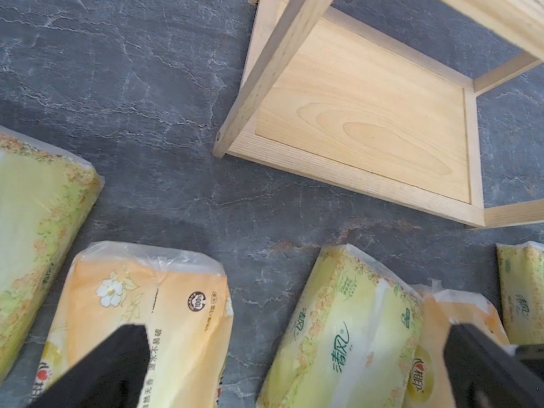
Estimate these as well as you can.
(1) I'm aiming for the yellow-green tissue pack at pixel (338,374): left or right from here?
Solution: Right
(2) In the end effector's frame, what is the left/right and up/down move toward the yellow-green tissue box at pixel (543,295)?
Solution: Right: 10.3 inches and down: 7.0 inches
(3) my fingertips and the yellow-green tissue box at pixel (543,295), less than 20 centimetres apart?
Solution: No
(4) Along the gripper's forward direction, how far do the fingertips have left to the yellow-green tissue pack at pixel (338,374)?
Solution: About 3.0 inches
